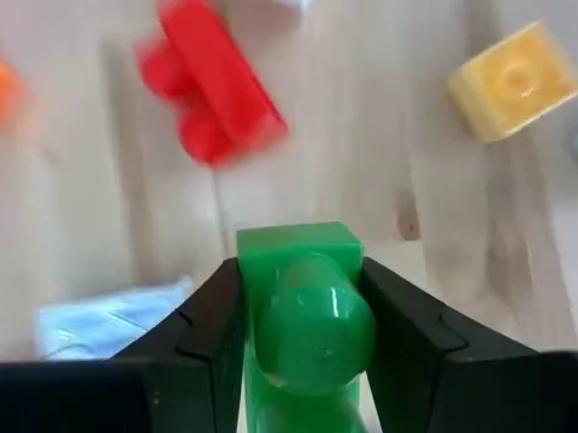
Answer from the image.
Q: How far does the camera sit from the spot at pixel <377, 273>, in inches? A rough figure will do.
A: Approx. 4 in.
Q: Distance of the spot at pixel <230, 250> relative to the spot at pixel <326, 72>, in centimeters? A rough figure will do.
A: Approx. 9 cm.
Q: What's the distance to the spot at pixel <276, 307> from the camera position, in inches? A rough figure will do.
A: Approx. 3 in.
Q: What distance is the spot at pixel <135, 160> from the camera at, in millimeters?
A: Approx. 179 mm.
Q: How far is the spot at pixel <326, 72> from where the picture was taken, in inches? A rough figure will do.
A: Approx. 7 in.
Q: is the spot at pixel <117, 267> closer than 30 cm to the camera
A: Yes.
